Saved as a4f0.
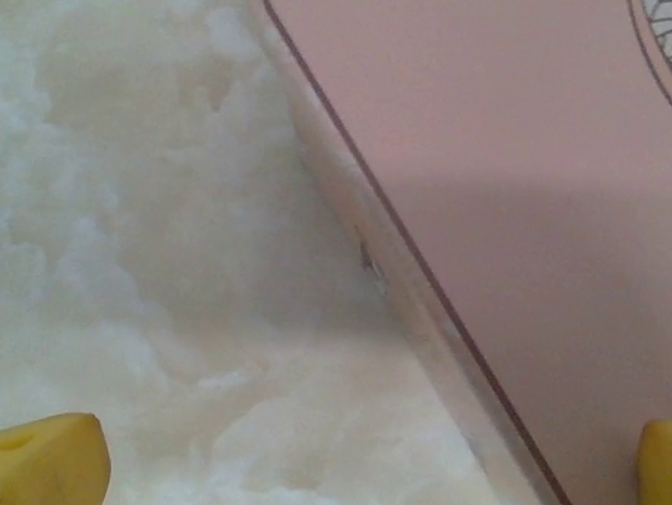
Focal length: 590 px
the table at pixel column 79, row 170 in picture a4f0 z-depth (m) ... 0.20
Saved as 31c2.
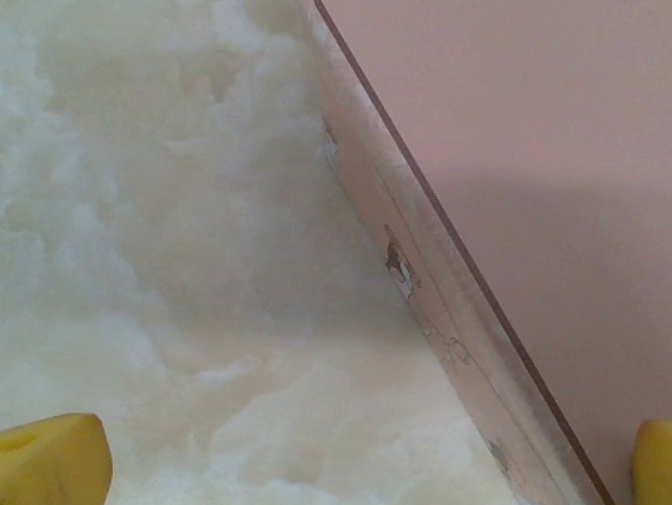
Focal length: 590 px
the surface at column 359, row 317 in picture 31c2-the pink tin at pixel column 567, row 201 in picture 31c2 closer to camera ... pink tin at pixel column 567, row 201 in picture 31c2
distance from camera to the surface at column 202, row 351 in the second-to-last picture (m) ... 0.19
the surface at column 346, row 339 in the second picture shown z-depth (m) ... 0.18
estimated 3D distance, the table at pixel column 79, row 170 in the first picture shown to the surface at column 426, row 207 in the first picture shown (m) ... 0.14
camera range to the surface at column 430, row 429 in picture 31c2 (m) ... 0.18
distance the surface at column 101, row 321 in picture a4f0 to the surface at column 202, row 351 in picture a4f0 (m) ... 0.03
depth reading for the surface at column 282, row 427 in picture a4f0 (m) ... 0.18
